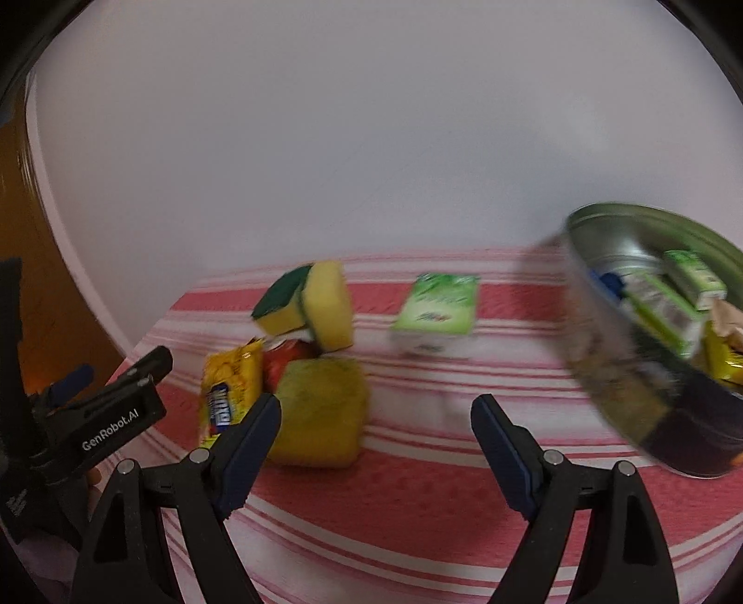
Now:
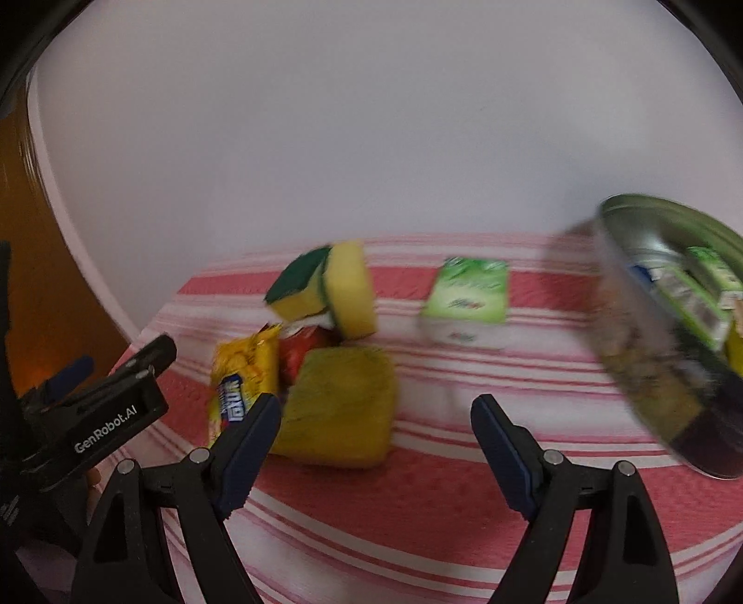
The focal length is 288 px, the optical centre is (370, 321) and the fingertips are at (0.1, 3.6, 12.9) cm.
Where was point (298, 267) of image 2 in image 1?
[282, 284]
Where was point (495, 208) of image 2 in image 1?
[469, 224]
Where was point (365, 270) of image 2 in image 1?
[344, 287]
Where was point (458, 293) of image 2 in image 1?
[426, 307]
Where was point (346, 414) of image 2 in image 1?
[320, 419]
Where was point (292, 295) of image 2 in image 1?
[276, 311]
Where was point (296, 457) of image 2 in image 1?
[275, 459]
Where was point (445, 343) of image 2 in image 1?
[416, 353]
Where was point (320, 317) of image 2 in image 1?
[301, 331]
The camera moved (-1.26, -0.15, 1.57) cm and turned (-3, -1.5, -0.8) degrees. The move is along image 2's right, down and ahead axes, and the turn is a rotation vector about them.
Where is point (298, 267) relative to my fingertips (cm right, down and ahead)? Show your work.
Match in image 1: (282, 284)
Lens distortion: small
Corrected for the turn = (282, 284) rotated by (3, 1.5, 0.8) degrees = (290, 268)
Parallax in x = 290 − 298 = -8 px, too small to triangulate
Estimated depth ≈ 24.4 cm
Right of the camera ≈ -6.4 cm
Down from the camera ≈ -4.8 cm
Offset = (right, down, depth) − fingertips = (-6.4, -4.8, 24.4) − (0.1, 3.6, 12.9) = (-6.5, -8.4, 11.5) cm
Between the fingers? no
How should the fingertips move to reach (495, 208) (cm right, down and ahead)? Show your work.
Match in image 1: (469, 224)
Lens distortion: too large to triangulate
Estimated depth ≈ 27.7 cm
Right of the camera ≈ 13.7 cm
Down from the camera ≈ -12.4 cm
Offset = (right, down, depth) − fingertips = (13.7, -12.4, 27.7) − (0.1, 3.6, 12.9) = (13.6, -16.0, 14.8) cm
Between the fingers? no
